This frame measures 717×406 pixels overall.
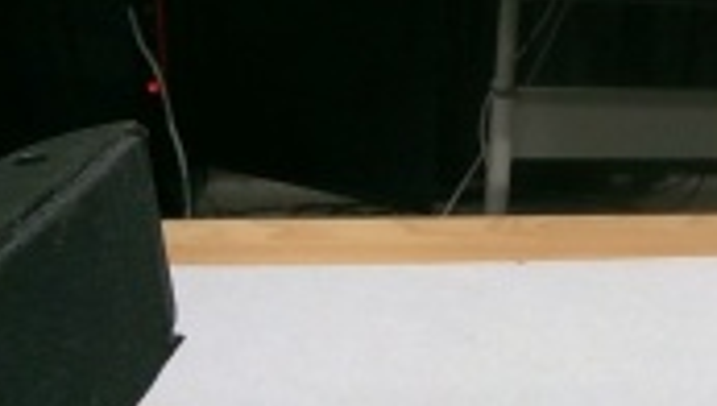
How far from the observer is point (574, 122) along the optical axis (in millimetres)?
1791

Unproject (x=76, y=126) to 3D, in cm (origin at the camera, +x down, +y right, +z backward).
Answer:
(-11.8, -41.7, -148.2)

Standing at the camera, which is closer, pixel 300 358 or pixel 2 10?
pixel 300 358

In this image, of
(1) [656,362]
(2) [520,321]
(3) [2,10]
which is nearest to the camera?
(1) [656,362]

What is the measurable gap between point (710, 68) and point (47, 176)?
2146mm

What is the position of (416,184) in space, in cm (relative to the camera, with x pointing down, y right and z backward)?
(-4.1, 13.3, -197.1)

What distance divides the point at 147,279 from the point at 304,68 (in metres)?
1.92

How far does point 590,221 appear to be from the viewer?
504mm

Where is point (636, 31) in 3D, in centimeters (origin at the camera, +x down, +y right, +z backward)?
(-39.8, 63.8, -198.7)

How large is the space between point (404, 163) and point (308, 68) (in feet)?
0.94

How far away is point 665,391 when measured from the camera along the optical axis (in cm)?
32.4

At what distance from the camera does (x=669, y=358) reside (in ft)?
1.14

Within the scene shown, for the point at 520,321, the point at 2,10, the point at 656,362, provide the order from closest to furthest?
the point at 656,362
the point at 520,321
the point at 2,10

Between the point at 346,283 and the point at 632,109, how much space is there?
1494mm

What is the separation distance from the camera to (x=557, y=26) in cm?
197.2

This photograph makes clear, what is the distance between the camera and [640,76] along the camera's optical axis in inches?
79.64

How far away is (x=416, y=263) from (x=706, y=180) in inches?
68.31

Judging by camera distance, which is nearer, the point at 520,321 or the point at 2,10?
the point at 520,321

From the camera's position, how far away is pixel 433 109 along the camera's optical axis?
1892 mm

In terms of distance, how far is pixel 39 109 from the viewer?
1.45 metres

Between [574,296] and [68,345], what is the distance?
1.111 feet

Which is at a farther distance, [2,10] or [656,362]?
[2,10]

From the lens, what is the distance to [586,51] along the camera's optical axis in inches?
78.58
